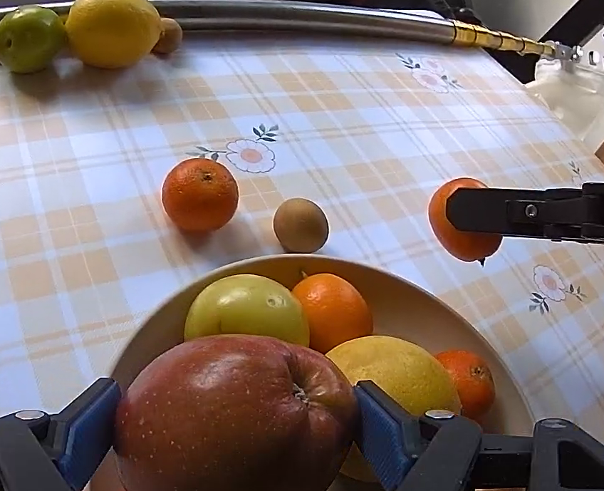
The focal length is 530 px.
Q: Tell me the distance from the viewpoint to pixel (x=25, y=456). I need it in centimeters.
A: 7.7
Q: How distant is pixel (x=460, y=340) from pixel (x=576, y=117)? I need it in centimeters.
A: 66.7
Q: What's the depth to pixel (x=123, y=138)? I need it in centimeters.
A: 29.5
Q: How far is pixel (x=519, y=367) from where the picture was taken? I need it in centimeters.
A: 28.5
Q: Let me know the depth of pixel (x=576, y=117). I need it in centimeters.
A: 75.1
